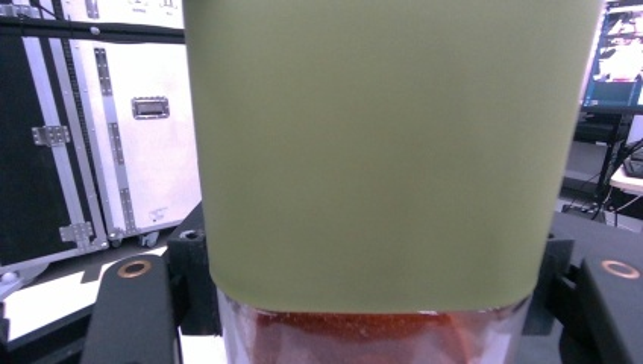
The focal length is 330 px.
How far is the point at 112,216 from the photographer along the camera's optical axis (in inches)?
60.52

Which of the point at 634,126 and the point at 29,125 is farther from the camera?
the point at 634,126

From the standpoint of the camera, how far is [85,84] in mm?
1369

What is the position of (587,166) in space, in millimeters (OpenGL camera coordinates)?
(2038, 126, -2488)

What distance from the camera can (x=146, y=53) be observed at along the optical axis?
1.508 meters

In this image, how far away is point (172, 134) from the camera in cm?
163.8

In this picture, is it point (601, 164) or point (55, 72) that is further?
point (601, 164)

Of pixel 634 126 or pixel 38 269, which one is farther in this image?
pixel 634 126

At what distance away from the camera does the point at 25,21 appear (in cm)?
103.3

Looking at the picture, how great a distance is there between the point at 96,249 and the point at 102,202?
22.4cm

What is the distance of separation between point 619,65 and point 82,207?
2158mm

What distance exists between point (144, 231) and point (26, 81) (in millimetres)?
788

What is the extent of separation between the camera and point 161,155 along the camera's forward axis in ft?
5.331

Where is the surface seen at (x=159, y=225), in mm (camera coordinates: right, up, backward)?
(-831, -221, -1699)

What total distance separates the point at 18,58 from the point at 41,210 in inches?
23.24

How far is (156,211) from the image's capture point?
1.674m

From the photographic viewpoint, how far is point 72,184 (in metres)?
1.403
